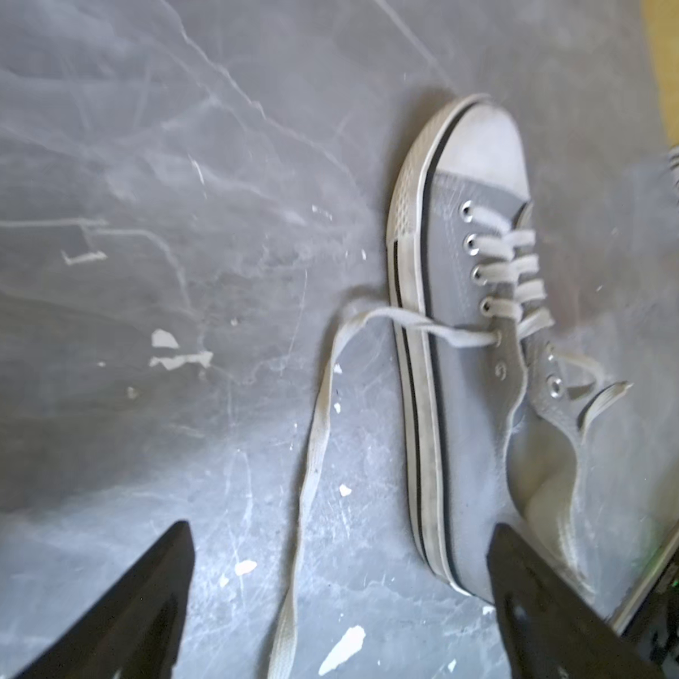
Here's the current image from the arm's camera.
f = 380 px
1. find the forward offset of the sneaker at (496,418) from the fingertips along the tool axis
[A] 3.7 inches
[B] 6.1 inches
A
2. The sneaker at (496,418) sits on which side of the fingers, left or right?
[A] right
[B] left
A
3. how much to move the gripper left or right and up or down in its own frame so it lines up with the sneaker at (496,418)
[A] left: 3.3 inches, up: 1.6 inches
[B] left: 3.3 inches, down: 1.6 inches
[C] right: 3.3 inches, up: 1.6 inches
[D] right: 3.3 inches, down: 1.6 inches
D
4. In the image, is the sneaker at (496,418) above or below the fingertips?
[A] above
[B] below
A
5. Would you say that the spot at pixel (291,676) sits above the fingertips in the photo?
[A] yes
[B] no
B
